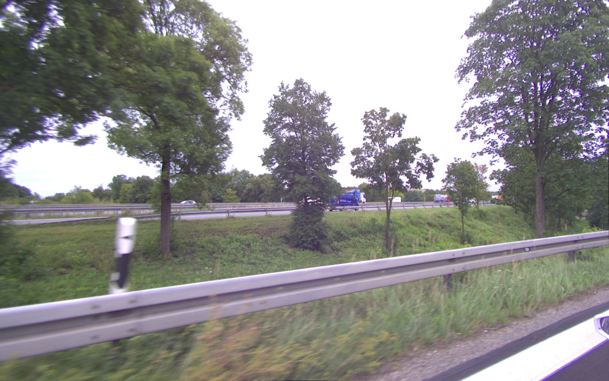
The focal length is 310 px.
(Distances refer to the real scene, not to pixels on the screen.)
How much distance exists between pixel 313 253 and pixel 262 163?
24.3ft

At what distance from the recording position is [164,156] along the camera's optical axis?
52.5 feet

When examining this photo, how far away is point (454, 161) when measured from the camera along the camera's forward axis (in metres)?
42.6

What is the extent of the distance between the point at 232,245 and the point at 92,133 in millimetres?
13474

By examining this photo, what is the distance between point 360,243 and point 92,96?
25.5 metres

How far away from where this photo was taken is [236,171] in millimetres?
17373

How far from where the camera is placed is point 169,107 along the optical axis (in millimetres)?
5417

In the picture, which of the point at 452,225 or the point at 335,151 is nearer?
the point at 335,151

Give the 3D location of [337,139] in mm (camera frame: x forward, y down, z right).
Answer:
(23247, -3780, 2313)

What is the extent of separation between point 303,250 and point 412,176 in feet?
39.3

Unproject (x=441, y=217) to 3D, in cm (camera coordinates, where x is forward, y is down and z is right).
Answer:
(4721, 363, 2038)

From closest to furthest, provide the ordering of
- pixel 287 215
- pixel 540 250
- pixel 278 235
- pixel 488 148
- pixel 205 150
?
1. pixel 540 250
2. pixel 205 150
3. pixel 488 148
4. pixel 278 235
5. pixel 287 215

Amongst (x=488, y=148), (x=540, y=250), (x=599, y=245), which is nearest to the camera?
(x=540, y=250)

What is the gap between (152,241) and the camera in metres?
16.2

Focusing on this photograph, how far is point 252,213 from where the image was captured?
1071 inches

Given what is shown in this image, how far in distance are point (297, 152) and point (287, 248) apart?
256 inches

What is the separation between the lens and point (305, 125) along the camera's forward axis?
75.9ft

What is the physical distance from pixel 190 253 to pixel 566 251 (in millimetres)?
16484

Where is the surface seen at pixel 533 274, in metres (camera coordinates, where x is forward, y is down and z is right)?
(4.95, 1.24, 3.59)

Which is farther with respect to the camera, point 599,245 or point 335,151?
point 335,151

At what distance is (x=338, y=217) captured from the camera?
108ft

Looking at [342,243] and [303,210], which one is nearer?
[303,210]

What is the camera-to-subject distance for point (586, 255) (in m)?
6.73
